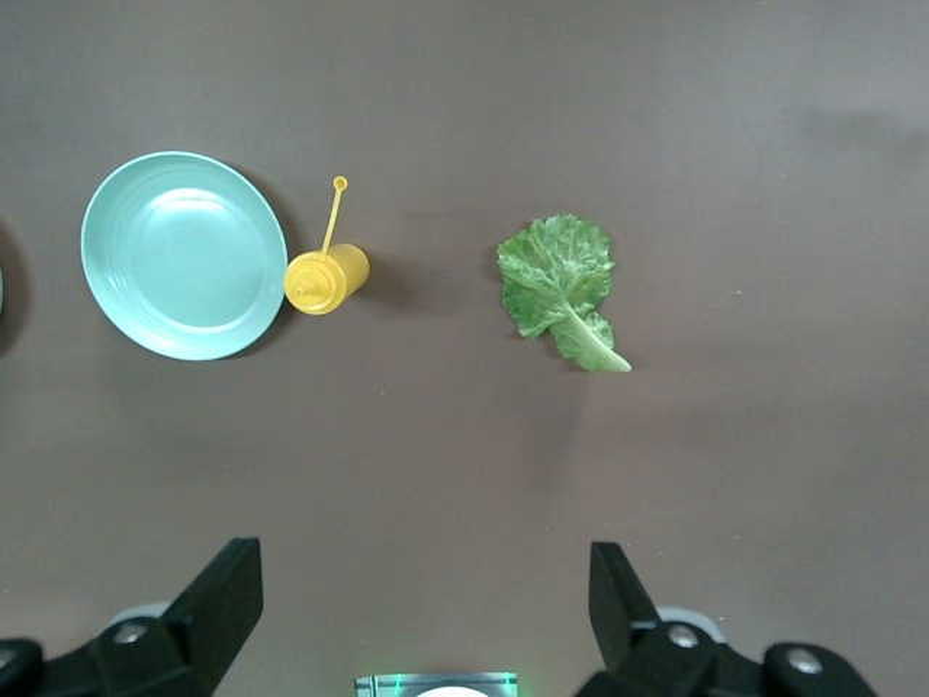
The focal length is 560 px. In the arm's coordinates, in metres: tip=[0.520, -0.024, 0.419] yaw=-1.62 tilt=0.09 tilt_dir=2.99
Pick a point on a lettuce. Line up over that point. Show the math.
Lettuce: at (556, 262)
Going straight down, the gripper lands at: (456, 325)
Gap right in the image ≈ 0.099 m
Gap up in the image ≈ 0.064 m
Image right, in the arm's axes = (cos(yaw), sin(yaw)) = (cos(-1.62), sin(-1.62)) = (-0.049, -0.999)
Image up, in the arm's axes = (-sin(yaw), cos(yaw)) = (0.999, -0.049)
Move = gap right × image right + gap up × image up = 0.099 × (-0.049, -0.999) + 0.064 × (0.999, -0.049) = (0.059, -0.102) m
Goal = tip + move = (0.520, -0.024) + (0.059, -0.102) = (0.579, -0.126) m
Length of the move = √(0.059² + (-0.102)²) = 0.118 m
Lined up before moving (within 0.02 m)? 0.118 ≥ 0.02, so no
